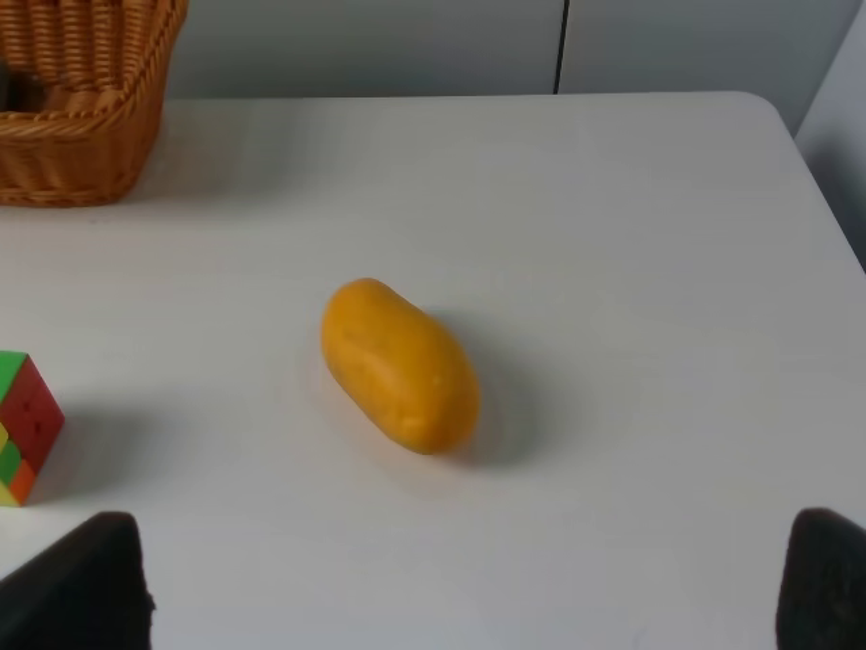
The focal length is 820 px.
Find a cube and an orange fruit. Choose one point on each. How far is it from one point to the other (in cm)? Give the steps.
Cube: pixel (26, 425), depth ≈ 40.9 cm
Orange fruit: pixel (398, 363), depth ≈ 41.1 cm
Offset across the image ≈ 18.5 cm
Depth offset = 41.1 - 40.9 = 0.2 cm
Total distance = √(offset across the image² + depth offset²) = √(18.5² + 0.2²) = 18.5 cm
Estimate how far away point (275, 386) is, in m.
0.471
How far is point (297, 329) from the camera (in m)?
0.500
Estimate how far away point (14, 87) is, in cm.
65.1
